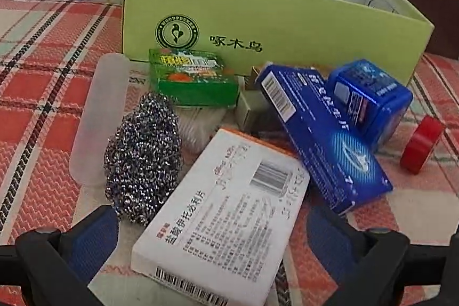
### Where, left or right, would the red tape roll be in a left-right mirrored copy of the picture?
Left

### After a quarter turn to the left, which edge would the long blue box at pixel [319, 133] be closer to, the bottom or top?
Top

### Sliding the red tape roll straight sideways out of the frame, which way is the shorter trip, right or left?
Right

